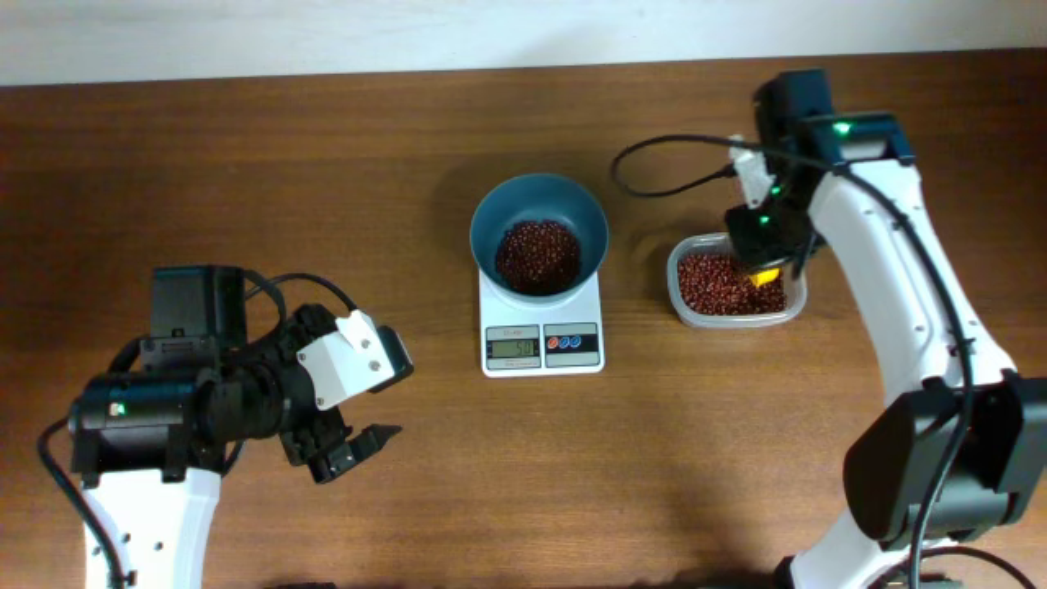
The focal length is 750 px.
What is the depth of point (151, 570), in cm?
40.8
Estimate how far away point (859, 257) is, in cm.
51.7
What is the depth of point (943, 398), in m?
0.435
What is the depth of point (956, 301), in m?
0.475
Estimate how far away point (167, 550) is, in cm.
41.3
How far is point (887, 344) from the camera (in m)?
0.489
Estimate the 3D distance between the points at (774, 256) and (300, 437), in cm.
46.4
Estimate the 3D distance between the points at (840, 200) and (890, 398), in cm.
14.3
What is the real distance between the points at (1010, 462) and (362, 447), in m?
0.450
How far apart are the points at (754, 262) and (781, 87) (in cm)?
16.8
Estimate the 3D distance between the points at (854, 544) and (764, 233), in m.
0.287
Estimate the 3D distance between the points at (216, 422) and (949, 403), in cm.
43.4
